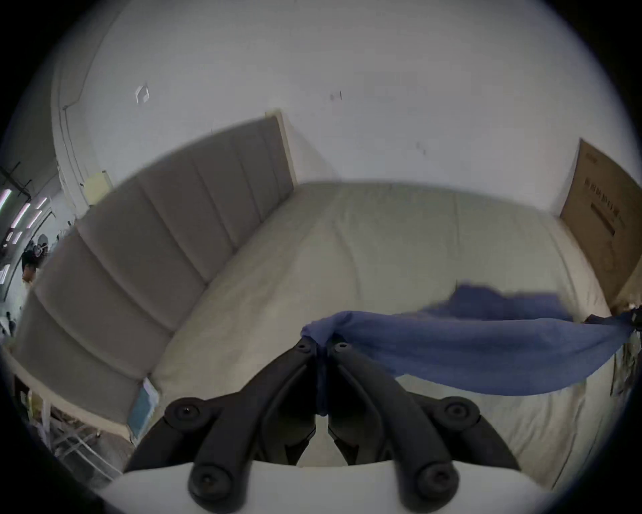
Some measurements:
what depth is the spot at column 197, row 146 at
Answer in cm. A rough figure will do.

37

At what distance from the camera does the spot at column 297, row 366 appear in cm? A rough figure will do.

8

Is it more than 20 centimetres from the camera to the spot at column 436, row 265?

Yes.

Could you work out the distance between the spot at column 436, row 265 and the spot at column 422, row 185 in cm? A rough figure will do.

48

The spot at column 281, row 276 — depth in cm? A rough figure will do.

45

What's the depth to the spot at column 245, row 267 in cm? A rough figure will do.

49

